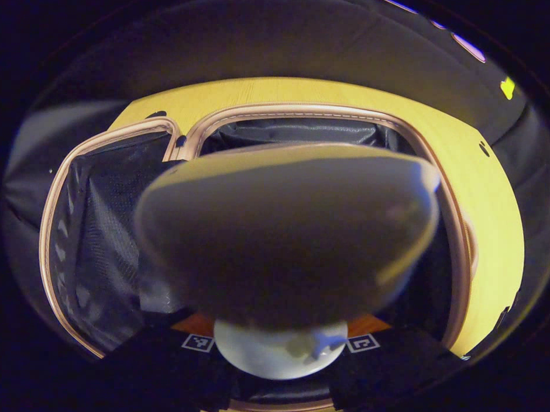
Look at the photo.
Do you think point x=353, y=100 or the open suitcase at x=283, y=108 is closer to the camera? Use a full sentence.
Depth-wise, of point x=353, y=100 and the open suitcase at x=283, y=108, the nearer is the open suitcase at x=283, y=108.
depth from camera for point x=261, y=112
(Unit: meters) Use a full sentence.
The camera is separated from point x=261, y=112 by 0.168m.
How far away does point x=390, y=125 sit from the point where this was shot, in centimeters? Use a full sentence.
The distance between the lens and point x=390, y=125 is 16.7cm.
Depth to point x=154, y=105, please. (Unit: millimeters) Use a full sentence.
The camera is separated from point x=154, y=105 by 279mm.
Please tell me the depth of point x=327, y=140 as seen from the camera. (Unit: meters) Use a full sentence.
Along the camera's viewing axis, point x=327, y=140 is 0.183m out.
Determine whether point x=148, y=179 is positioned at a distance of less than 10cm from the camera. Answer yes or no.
no
